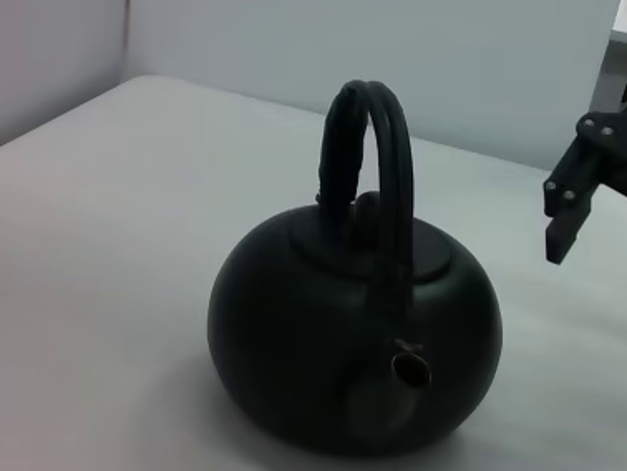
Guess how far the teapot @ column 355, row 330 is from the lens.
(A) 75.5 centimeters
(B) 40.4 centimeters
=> (B) 40.4 centimeters
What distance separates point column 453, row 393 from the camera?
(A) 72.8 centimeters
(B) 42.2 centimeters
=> (B) 42.2 centimeters
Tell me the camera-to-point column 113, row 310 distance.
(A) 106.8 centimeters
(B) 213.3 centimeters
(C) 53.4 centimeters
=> (C) 53.4 centimeters
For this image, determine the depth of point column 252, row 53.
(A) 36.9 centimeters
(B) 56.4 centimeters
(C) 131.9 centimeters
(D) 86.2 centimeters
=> (D) 86.2 centimeters
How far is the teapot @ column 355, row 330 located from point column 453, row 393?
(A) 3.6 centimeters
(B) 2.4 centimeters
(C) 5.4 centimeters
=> (C) 5.4 centimeters
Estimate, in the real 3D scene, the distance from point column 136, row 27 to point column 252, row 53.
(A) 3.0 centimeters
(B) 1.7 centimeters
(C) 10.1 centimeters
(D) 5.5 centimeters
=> (C) 10.1 centimeters
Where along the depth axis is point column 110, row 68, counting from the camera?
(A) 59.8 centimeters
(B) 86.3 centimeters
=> (B) 86.3 centimeters
